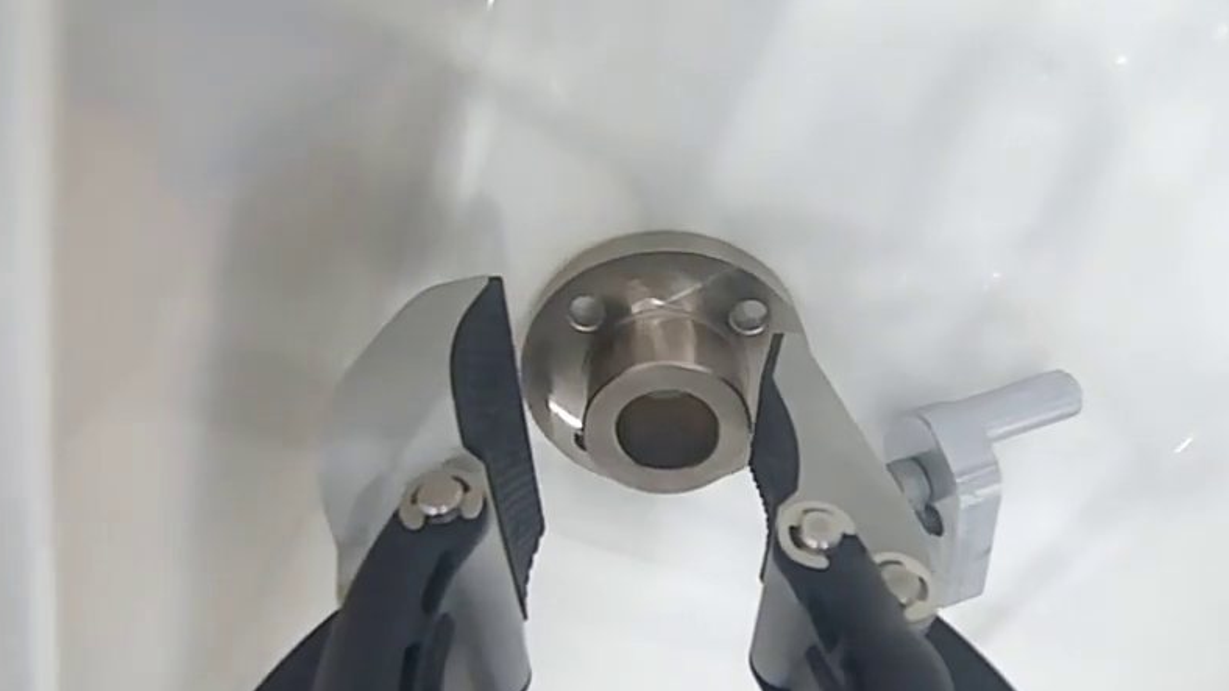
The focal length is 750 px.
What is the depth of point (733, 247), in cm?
13.3
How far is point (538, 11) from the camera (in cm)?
11.4
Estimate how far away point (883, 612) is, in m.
0.079
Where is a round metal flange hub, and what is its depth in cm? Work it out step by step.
Pixel: (644, 345)
Edge pixels: (605, 475), (697, 236)
Span in the image = sqrt((697 - 605)^2 + (475 - 236)^2) = 256 px
Real span ≈ 4.6 cm
Distance = focal length * real span / span in the image = 750 * 4.6 / 256 = 13.5 cm
